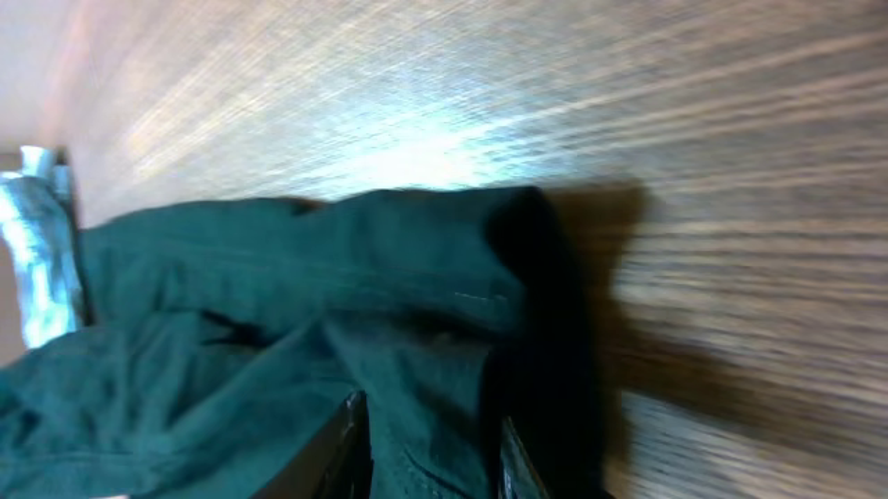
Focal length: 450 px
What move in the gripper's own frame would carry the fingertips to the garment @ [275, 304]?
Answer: left: 7.1 cm, down: 3.0 cm and forward: 9.2 cm
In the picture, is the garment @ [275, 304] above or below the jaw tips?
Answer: above
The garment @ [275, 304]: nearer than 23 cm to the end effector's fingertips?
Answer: yes
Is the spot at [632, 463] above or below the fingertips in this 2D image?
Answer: below
